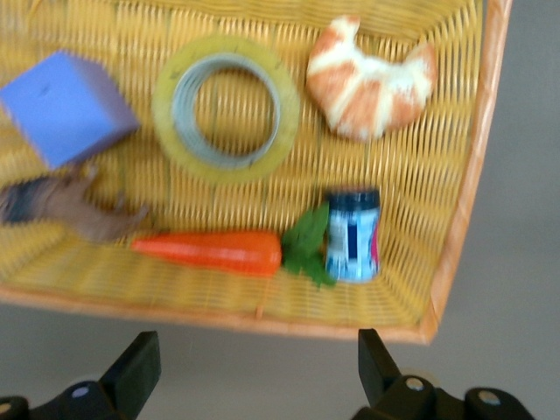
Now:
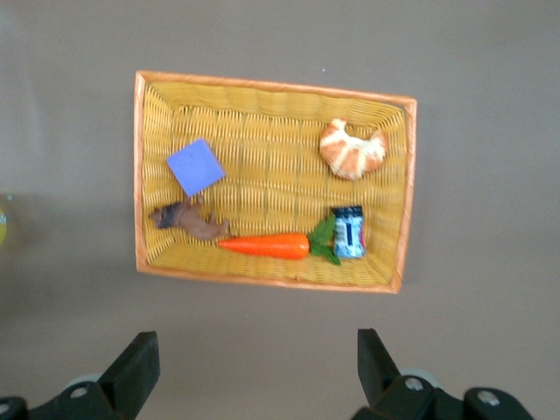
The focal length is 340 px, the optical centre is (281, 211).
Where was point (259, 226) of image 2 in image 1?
[201, 214]
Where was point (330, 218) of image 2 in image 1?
[321, 208]
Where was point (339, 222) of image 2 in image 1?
[335, 221]
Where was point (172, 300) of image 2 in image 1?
[75, 322]
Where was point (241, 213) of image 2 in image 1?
[170, 193]
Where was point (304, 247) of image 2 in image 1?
[275, 256]
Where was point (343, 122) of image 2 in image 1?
[353, 27]
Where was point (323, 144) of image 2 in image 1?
[312, 71]
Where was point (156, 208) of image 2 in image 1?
[4, 187]
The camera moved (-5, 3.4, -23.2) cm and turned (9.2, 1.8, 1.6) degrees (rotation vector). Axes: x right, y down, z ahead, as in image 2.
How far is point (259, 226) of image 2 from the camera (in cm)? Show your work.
Same point in image 1: (201, 214)
Lens distortion: small
Corrected for the turn = (201, 214) rotated by (-9.2, -1.8, -1.6) degrees = (189, 272)
Shift in x = 189 - 259 = -70 px
Pixels from centre = 189 - 281 = -92 px
Depth = (focal length · move right - pixels from centre · move ahead) / shift = (340 · (-5) - (-92) · (-23.2)) / (-70) = (-1700 - 2134.4) / (-70) = -3834.4 / (-70) = 54.8 cm
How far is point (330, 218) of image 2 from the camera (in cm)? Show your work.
Same point in image 1: (321, 208)
Lens distortion: small
Corrected for the turn = (321, 208) rotated by (-9.2, -1.8, -1.6) degrees = (311, 262)
Shift in y = 262 - 218 = 44 px
Pixels from centre = 262 - 211 = 51 px
Depth = (focal length · move down - pixels from centre · move ahead) / shift = (340 · 3.4 - 51 · (-23.2)) / 44 = (1156 - (-1183.2)) / 44 = 2339.2 / 44 = 53.2 cm
